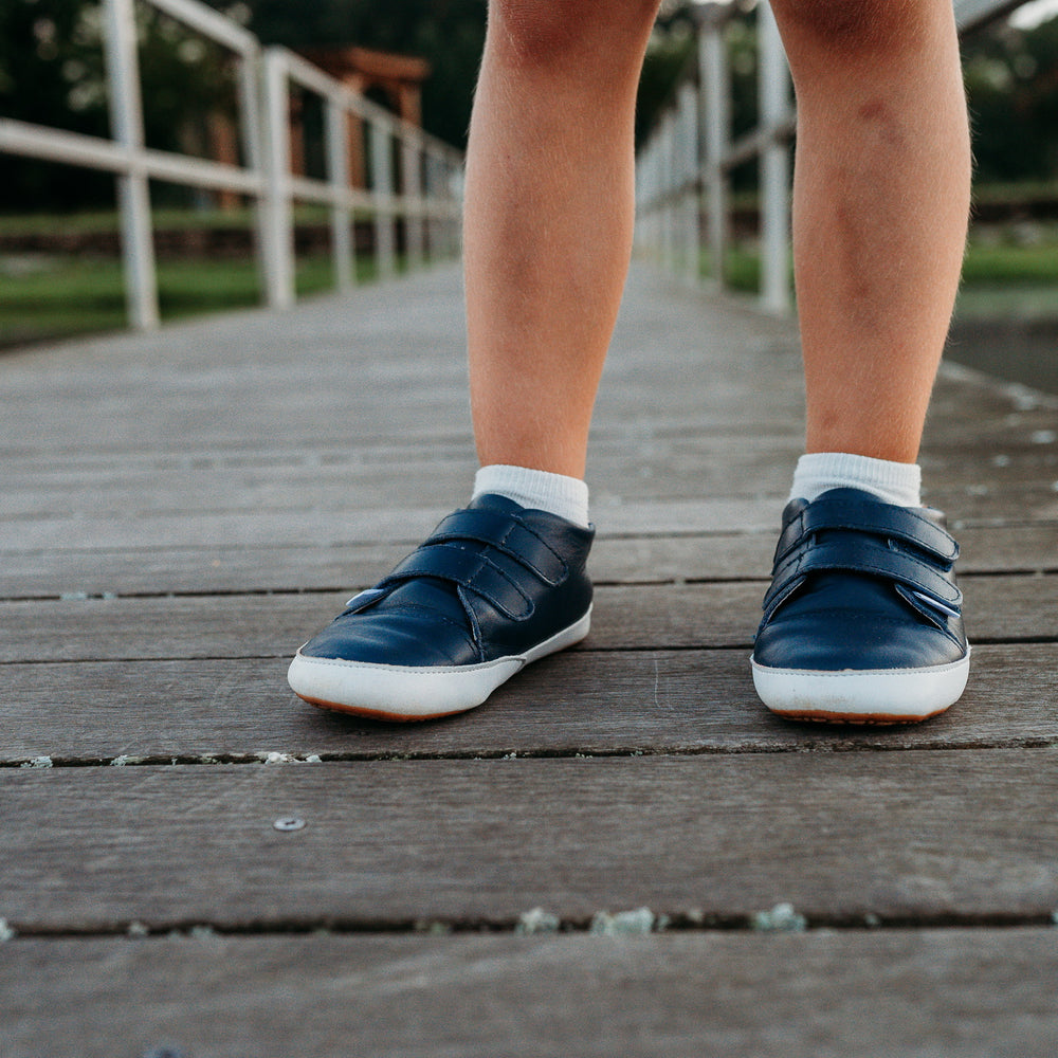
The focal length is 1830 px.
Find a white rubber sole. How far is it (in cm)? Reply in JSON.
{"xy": [414, 681], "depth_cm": 59.8}
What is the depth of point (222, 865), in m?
0.51
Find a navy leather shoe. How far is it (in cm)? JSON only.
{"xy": [453, 616], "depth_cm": 63.5}
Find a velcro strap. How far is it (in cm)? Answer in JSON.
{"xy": [859, 564], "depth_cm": 62.6}
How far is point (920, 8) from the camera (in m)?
0.64
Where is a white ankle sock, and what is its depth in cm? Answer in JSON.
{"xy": [857, 477], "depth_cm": 65.9}
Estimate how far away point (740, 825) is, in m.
0.52
